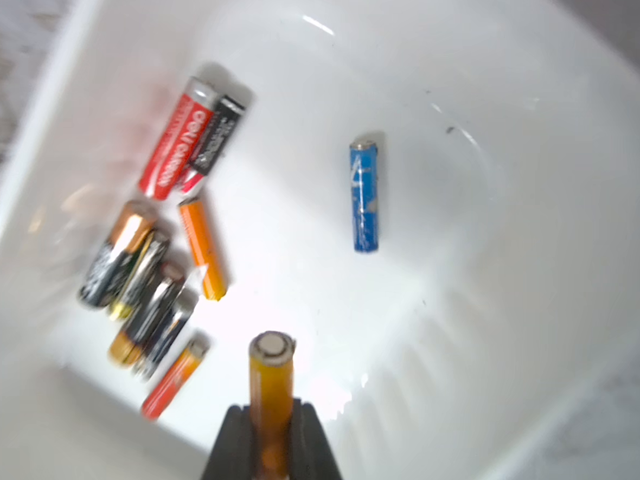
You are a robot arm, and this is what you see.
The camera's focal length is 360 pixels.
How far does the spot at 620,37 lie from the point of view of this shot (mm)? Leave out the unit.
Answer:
151
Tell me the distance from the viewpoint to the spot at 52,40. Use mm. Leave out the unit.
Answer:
134
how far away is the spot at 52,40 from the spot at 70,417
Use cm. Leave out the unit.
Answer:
16.9
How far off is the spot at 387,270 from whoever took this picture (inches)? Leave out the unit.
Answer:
6.7
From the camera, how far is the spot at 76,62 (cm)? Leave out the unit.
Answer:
8.0
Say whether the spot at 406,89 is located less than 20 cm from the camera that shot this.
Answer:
yes
